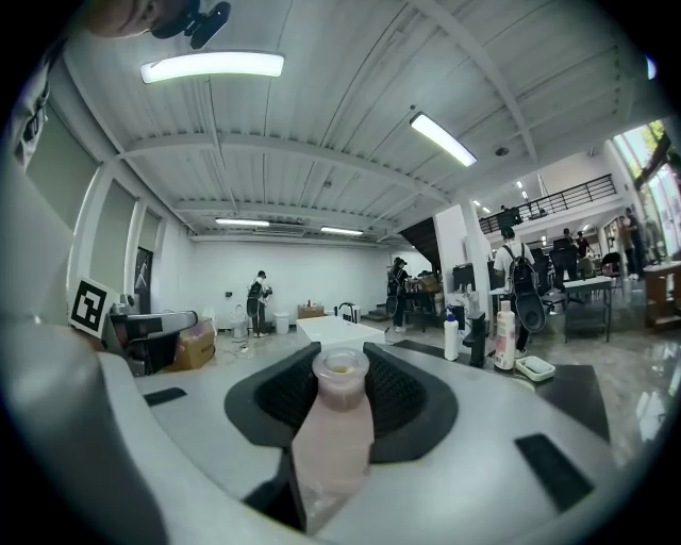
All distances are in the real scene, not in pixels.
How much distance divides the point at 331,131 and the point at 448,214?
16.447ft

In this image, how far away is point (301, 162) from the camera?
287.0 centimetres

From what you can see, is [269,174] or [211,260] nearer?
[269,174]

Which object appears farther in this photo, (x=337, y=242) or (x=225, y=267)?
(x=337, y=242)

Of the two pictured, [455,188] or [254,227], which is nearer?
[455,188]

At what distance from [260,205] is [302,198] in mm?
1263

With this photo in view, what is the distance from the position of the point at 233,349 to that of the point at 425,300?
598.4 cm

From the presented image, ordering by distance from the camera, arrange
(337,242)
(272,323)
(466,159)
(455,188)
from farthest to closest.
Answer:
(337,242), (272,323), (455,188), (466,159)

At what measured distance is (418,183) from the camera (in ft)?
11.404

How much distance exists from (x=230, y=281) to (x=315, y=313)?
11.372 feet

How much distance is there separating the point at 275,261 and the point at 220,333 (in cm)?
338.8

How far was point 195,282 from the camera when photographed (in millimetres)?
4819

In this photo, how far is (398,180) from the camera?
3.172 m

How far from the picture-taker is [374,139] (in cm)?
238.0

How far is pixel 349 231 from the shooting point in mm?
5668

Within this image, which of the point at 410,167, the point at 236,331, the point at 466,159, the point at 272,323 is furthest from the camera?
the point at 272,323

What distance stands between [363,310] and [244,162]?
7.128 m

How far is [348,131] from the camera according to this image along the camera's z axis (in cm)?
219.7

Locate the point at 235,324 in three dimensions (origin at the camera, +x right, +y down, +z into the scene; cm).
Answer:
(-348.7, 183.4, 462.3)

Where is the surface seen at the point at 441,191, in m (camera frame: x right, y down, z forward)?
(2.840, -2.211, 3.890)

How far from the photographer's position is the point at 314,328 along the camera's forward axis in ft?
9.074

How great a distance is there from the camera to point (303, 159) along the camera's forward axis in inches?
109.43

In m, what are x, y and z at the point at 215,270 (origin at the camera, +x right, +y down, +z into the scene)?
(-4.770, 0.081, 5.213)
